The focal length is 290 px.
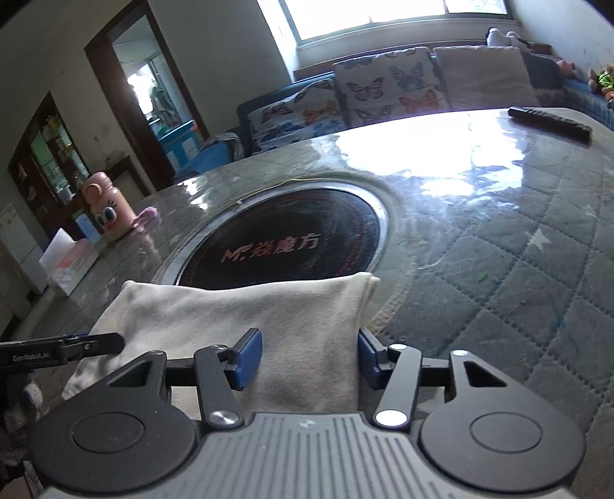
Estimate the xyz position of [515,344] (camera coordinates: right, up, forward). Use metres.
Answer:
(0.119, -0.045, 0.127)

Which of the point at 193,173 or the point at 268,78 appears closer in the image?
the point at 193,173

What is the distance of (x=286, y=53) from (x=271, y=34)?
0.23 metres

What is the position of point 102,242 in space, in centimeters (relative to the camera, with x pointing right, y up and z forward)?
(-50.8, 5.7, 57.3)

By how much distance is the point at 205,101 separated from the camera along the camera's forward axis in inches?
72.33

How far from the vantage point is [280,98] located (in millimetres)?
1651

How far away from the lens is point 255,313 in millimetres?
190

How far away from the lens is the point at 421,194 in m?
0.27

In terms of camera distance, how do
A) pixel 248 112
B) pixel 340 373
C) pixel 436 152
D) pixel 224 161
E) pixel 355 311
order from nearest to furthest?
pixel 340 373
pixel 355 311
pixel 436 152
pixel 224 161
pixel 248 112

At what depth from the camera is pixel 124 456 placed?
0.121 feet

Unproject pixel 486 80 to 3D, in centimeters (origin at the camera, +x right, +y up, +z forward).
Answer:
(103.8, 107.3, 114.0)

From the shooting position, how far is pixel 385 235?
240 mm

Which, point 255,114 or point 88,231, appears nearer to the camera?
point 255,114

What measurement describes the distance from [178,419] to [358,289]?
5.12 inches

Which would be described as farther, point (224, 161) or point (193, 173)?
point (224, 161)

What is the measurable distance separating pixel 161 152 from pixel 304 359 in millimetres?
2996

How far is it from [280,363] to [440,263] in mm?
133

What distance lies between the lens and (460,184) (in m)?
0.26

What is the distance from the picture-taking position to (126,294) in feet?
0.87

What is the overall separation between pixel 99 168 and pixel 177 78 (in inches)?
57.69

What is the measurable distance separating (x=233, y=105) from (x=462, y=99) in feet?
5.16

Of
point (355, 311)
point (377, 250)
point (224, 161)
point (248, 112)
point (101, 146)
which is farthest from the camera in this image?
point (101, 146)

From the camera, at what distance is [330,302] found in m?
0.16
